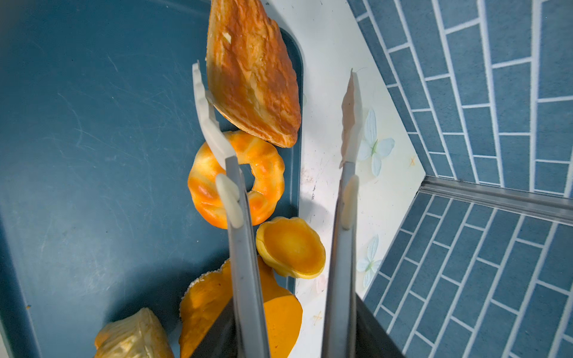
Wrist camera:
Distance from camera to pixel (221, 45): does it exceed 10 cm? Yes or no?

yes

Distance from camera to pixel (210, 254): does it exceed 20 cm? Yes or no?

yes

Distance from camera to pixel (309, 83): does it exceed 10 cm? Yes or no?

yes

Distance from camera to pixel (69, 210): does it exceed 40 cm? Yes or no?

no

